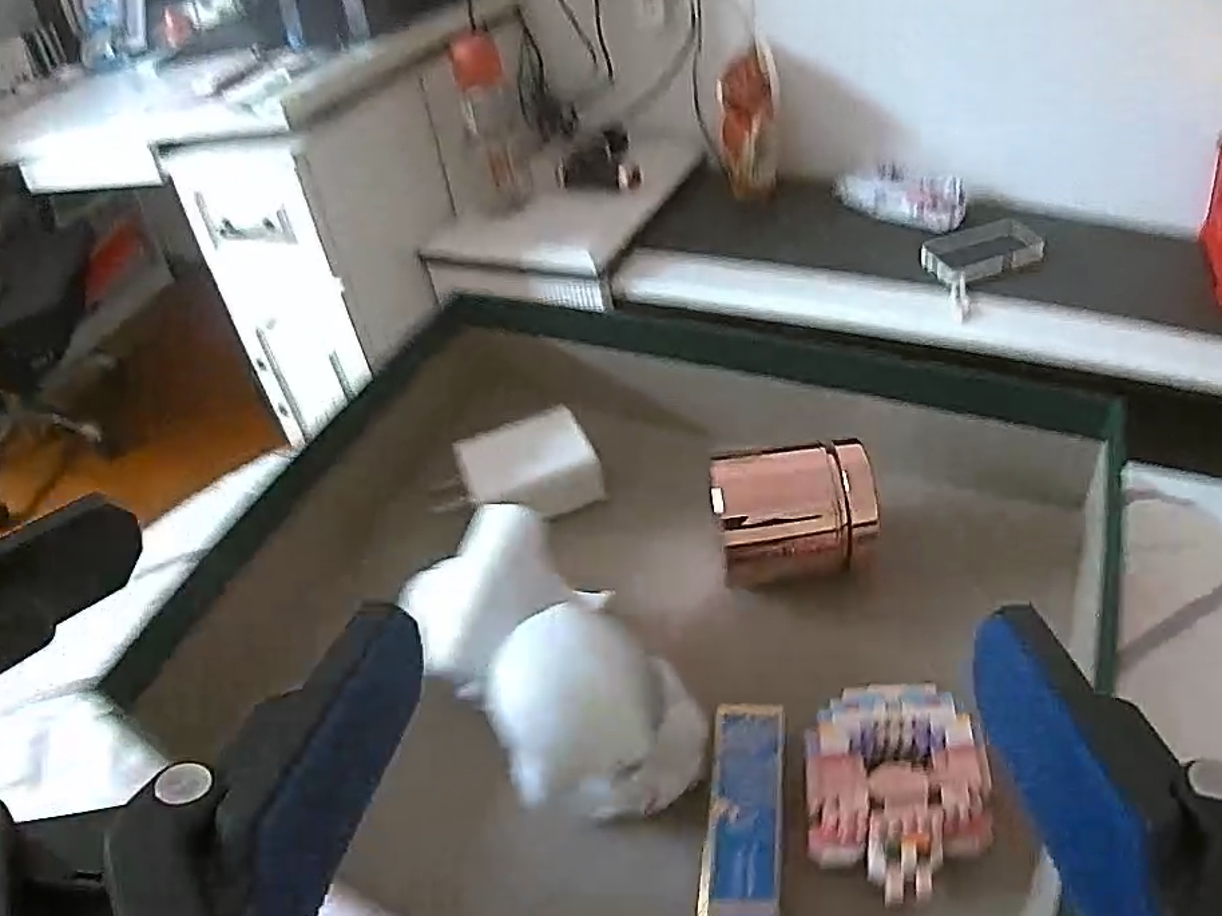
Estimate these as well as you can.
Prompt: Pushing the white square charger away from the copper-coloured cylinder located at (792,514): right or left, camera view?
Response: Left.

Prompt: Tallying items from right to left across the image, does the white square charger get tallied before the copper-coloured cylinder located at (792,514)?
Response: No.

